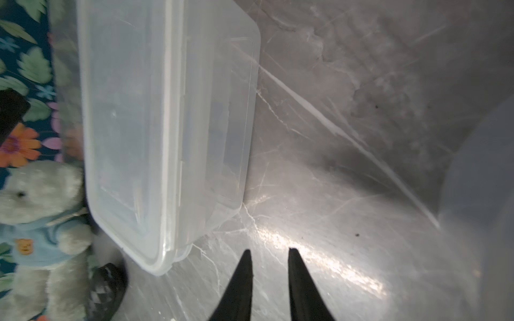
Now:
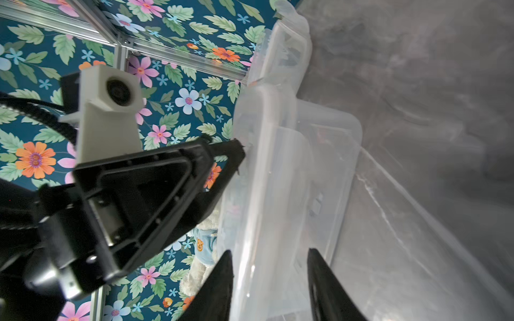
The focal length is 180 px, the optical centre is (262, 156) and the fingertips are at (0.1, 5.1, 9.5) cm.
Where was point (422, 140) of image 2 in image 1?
[291, 43]
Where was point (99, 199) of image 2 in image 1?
out of view
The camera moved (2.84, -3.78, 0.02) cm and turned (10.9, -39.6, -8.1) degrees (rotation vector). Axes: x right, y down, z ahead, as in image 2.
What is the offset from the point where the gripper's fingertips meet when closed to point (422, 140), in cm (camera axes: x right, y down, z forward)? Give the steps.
Same point in image 1: (291, 43)
Lens distortion: small, but non-square pixels can throw off triangulation
Estimated depth: about 9.8 cm
Right of the camera = (x - centre x) * depth / focal length = (422 - 262) * 9.8 / 180 = 8.7 cm
Down from the camera = (y - centre y) * depth / focal length = (140 - 156) * 9.8 / 180 = -0.9 cm
From the fingertips = (right, down, depth) - fingertips = (8.7, -0.9, 9.8) - (0.1, 5.1, 9.5) = (8.6, -6.0, 0.3) cm
Between the fingers? no
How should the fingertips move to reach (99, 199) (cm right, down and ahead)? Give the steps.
Same point in image 1: out of view, so can't triangulate
Estimated depth: about 9.9 cm
Right of the camera: about -9.0 cm
Down from the camera: about 2.2 cm
From the fingertips = (right, down, depth) - fingertips = (-9.0, 2.2, 9.9) - (0.1, 5.1, 9.5) = (-9.1, -2.9, 0.4) cm
Between the fingers? no
